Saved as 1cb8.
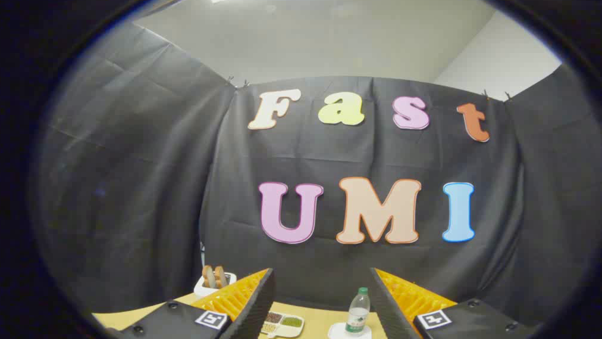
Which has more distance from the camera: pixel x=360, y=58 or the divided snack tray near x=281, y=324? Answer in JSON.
{"value": "pixel x=360, y=58"}

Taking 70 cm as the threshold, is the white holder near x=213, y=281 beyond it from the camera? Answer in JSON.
{"value": false}

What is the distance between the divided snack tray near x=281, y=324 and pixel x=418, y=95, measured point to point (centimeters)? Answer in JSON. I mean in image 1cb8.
{"value_cm": 132.6}

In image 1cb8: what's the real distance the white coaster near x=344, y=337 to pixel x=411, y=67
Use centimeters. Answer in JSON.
{"value_cm": 234.5}

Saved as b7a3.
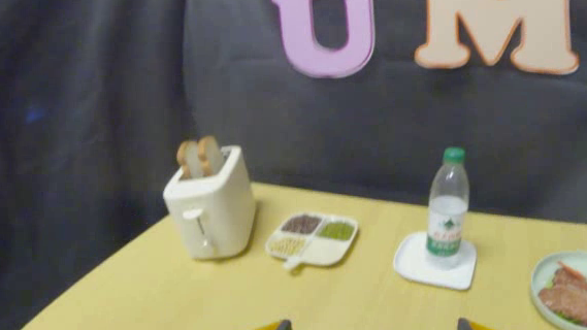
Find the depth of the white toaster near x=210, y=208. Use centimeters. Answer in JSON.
{"value_cm": 58.6}

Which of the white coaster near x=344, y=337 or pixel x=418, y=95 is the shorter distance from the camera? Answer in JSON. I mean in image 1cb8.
{"value": "white coaster near x=344, y=337"}

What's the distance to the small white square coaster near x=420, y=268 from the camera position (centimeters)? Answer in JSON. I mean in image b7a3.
{"value_cm": 50.6}

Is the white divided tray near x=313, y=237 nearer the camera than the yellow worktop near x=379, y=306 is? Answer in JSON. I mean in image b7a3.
{"value": false}

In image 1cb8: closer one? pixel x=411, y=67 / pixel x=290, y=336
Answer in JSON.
{"value": "pixel x=290, y=336"}

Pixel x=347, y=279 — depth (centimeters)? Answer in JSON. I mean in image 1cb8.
{"value_cm": 64.4}

